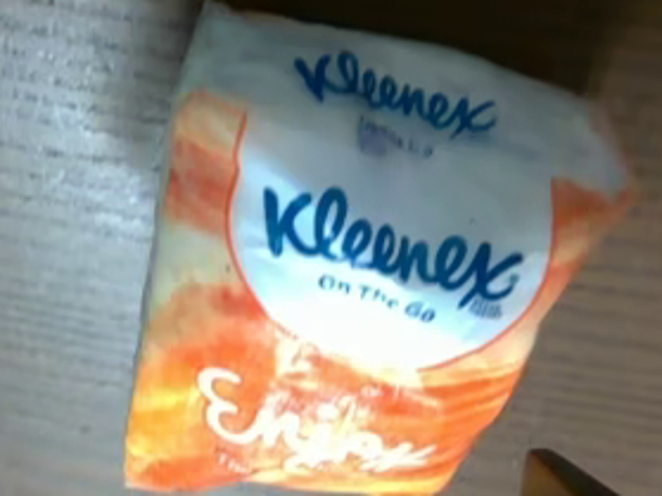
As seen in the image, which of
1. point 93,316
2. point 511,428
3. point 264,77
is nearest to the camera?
point 264,77

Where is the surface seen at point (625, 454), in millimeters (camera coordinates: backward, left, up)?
(-162, -59, -42)

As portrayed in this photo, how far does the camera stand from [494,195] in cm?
8.6

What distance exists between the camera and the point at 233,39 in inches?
3.42

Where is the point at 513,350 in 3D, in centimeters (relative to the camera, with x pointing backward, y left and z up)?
(-9.3, -2.1, -1.2)

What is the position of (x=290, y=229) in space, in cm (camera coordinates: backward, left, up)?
(-8.3, 0.5, 0.2)

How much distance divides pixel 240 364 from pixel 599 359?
79 millimetres

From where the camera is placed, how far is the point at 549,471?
0.095 m

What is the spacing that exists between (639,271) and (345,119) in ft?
0.233

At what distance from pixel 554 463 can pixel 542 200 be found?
3.2 cm

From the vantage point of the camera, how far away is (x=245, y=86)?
0.083m

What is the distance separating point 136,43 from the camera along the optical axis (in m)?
0.105

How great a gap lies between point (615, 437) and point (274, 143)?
11.0cm

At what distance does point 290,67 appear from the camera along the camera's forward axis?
0.085 m

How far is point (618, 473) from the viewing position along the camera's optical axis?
16.6cm

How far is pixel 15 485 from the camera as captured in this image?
0.168 metres

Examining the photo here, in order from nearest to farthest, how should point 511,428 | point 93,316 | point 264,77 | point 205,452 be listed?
point 264,77 → point 205,452 → point 93,316 → point 511,428

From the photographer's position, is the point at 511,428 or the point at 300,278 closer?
the point at 300,278

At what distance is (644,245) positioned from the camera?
5.11 inches

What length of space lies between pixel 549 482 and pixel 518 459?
0.232ft

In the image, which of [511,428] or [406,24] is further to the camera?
[511,428]

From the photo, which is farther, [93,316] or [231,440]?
[93,316]
